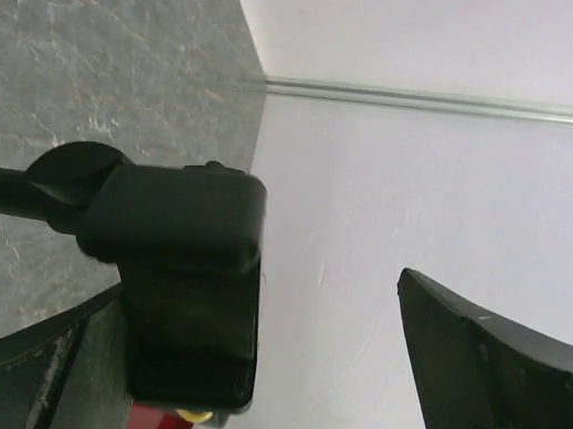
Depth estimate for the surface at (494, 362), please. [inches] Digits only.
3.3

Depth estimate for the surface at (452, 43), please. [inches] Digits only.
27.5

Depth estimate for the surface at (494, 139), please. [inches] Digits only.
32.7

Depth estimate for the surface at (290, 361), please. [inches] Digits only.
30.6

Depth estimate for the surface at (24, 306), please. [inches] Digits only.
11.5

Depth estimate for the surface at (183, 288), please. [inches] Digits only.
4.4

